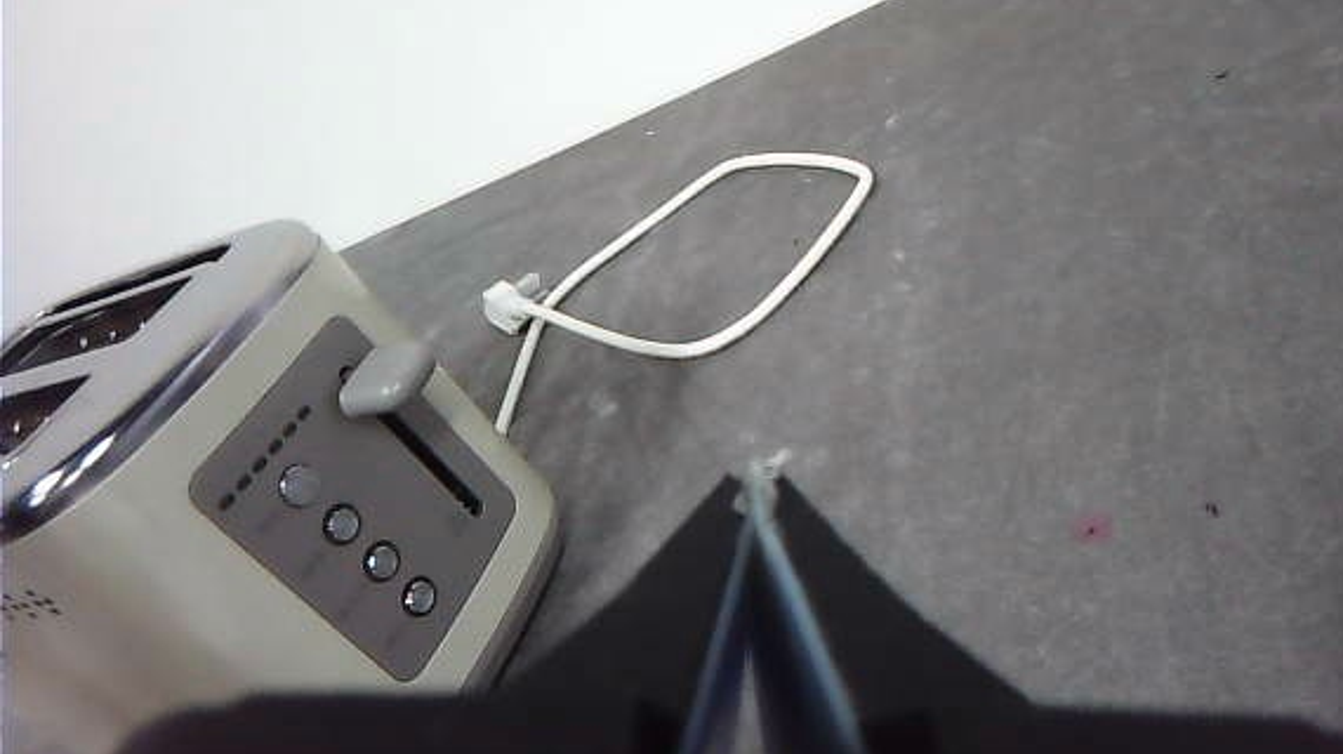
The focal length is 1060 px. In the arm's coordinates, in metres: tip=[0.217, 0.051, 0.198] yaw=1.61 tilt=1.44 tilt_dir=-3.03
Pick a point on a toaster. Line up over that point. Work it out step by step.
Toaster: at (142, 531)
Spot straight below the gripper: below the image
Error right in the image ≈ -0.223 m
Error up in the image ≈ 0.132 m
Image right, in the arm's axes = (cos(yaw), sin(yaw)) = (cos(1.61), sin(1.61)) = (-0.039, 0.999)
Image up, in the arm's axes = (-sin(yaw), cos(yaw)) = (-0.999, -0.039)
Move = error right × image right + error up × image up = -0.223 × (-0.039, 0.999) + 0.132 × (-0.999, -0.039) = (-0.123, -0.228) m
Target = tip + move = (0.217, 0.051) + (-0.123, -0.228) = (0.094, -0.177) m
Distance to move = √((-0.123)² + (-0.228)²) = 0.259 m
Already lined up (within 0.02 m)? 0.259 ≥ 0.02, so no
